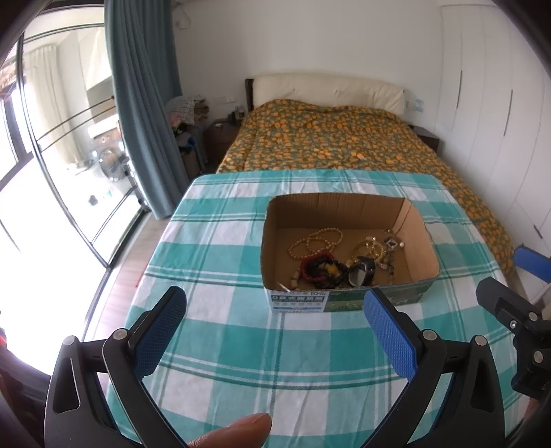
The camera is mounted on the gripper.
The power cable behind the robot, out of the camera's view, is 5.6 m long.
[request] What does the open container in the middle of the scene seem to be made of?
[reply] It seems to be made of cardboard.
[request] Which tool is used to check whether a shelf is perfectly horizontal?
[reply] A spirit level is used to check that.
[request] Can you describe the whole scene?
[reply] An open brown box holding several pieces of jewelry sits on a checked cloth, with black gripper parts in the foreground. Behind it is a bed with a patterned cover, and a long curtain hangs on the left.
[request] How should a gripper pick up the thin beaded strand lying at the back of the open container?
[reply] Pinch it gently and lift it slowly so that it doesn't snag or snap.
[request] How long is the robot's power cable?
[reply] The power cable is 5.6 m long.
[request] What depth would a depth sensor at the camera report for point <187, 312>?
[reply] ~311 mm.
